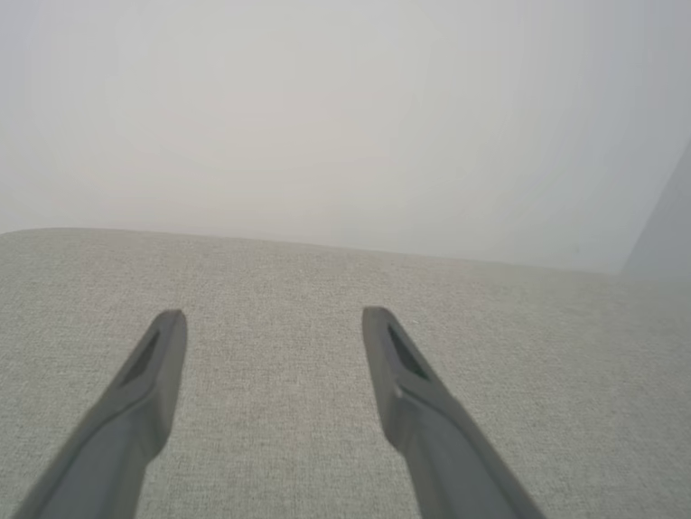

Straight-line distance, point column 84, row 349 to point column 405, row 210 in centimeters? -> 54.3 cm
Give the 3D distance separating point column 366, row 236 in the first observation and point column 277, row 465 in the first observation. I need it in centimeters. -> 52.5 cm
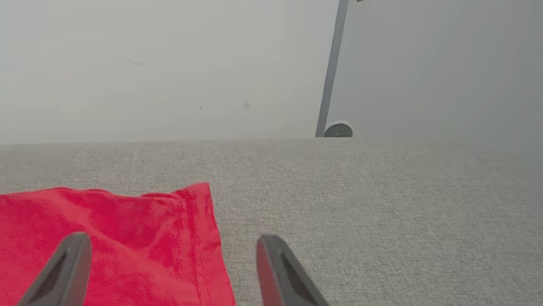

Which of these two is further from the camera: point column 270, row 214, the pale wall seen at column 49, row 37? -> the pale wall seen at column 49, row 37
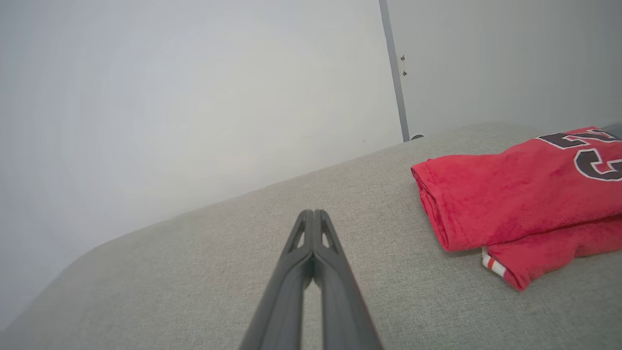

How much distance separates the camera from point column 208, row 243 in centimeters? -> 38.5 cm
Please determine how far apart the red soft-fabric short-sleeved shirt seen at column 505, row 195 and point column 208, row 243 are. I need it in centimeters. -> 39.7 cm
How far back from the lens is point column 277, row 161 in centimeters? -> 70.7 cm
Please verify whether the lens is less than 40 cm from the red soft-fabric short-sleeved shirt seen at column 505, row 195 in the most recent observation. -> yes
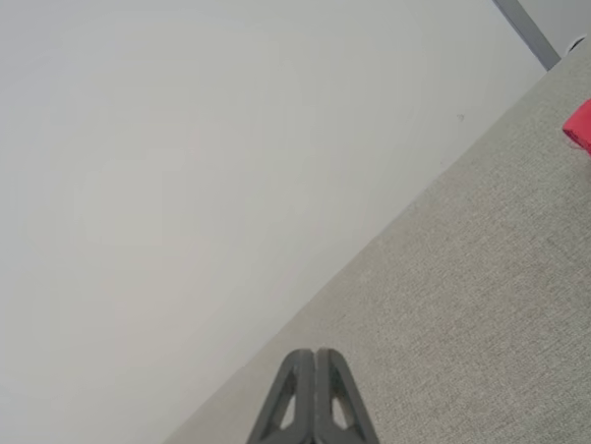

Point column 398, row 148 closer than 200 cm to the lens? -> yes
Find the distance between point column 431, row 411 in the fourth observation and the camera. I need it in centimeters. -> 25.0 cm
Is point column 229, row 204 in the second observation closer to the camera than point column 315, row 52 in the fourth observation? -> yes
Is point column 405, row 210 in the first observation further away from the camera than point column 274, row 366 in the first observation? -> yes
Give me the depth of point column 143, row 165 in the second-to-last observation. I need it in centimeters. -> 70.7 cm
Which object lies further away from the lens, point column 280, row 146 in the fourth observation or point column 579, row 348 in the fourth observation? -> point column 280, row 146 in the fourth observation
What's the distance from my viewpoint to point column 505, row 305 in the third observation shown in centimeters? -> 18.2 cm
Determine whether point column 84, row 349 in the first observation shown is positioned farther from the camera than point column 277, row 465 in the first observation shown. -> yes
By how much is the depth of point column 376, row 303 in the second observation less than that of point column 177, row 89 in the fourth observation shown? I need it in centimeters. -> 36.6 cm
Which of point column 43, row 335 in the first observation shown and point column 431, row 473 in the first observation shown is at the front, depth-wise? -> point column 431, row 473 in the first observation shown
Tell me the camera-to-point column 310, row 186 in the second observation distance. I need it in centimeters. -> 34.4 cm
